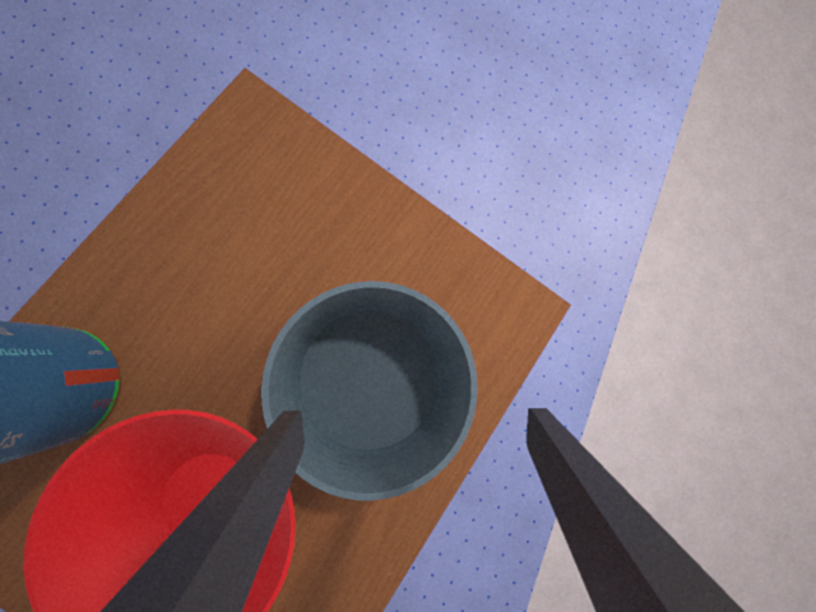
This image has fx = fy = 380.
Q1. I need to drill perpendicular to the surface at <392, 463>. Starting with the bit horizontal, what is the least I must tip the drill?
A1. Approximately 5 degrees.

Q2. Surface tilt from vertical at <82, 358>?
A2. Approximately 0 degrees.

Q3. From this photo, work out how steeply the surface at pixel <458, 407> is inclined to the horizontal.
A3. Approximately 88 degrees.

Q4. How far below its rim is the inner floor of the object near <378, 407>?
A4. Approximately 6 cm.

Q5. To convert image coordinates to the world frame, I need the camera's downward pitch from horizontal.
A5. Approximately 80 degrees.

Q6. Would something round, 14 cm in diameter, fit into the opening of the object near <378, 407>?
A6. No.

